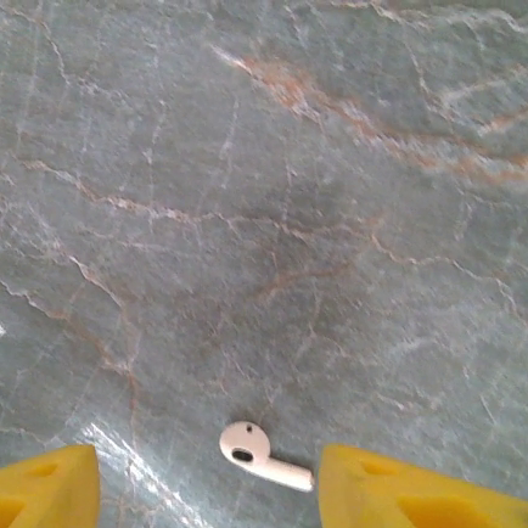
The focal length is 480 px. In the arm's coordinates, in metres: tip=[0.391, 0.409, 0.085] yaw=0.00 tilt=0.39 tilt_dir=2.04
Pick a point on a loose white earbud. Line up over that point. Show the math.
Loose white earbud: at (265, 460)
Going straight down, the gripper lands at: (242, 377)
Gap right in the picture ≈ 0.009 m
Gap up in the picture ≈ -0.025 m
Picture right, in the arm's axes = (cos(yaw), sin(yaw)) = (cos(0.00), sin(0.00)) = (1.000, 0.000)
Picture up, in the arm's axes = (-sin(yaw), cos(yaw)) = (0.000, 1.000)
Move = gap right · picture right + gap up · picture up = 0.009 · (1.000, 0.000) + (-0.025) · (0.000, 1.000) = (0.009, -0.025) m
Target = tip + move = (0.391, 0.409) + (0.009, -0.025) = (0.400, 0.384) m
Distance to move = √(0.009² + (-0.025)²) = 0.027 m
Already lined up (within 0.02 m)? 0.027 ≥ 0.02, so no
